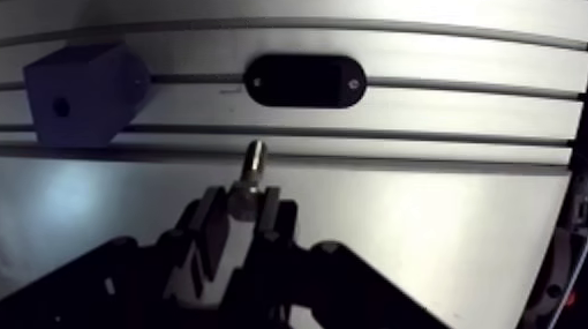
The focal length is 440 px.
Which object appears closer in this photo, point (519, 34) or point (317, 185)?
point (519, 34)

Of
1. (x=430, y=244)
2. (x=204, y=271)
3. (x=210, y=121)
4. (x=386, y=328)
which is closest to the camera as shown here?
(x=386, y=328)

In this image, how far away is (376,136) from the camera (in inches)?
15.76

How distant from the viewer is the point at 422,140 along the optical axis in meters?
0.40

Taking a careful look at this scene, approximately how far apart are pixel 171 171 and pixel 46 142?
128 millimetres

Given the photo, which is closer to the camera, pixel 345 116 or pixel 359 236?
pixel 345 116

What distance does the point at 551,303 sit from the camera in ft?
1.45

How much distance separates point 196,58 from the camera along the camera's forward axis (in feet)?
1.25

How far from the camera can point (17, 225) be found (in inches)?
19.36

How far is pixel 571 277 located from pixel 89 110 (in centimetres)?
51.8

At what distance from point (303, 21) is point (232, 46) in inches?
2.58

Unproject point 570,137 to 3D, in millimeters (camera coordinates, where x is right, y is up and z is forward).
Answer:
(272, 26, 374)

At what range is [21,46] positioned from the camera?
0.39 meters

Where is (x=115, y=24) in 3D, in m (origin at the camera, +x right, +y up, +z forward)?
(-0.167, 0.128, 0.373)

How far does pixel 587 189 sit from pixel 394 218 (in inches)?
8.24

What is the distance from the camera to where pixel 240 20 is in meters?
0.36

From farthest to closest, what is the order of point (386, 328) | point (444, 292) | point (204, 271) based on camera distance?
point (444, 292) > point (204, 271) > point (386, 328)

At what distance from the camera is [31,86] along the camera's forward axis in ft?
1.09

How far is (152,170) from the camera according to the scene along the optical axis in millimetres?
429

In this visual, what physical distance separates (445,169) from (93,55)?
331 mm

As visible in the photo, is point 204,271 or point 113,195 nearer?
point 204,271

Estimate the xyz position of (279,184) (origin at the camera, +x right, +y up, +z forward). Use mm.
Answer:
(-14, -18, 419)

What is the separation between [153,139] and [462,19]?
0.31m
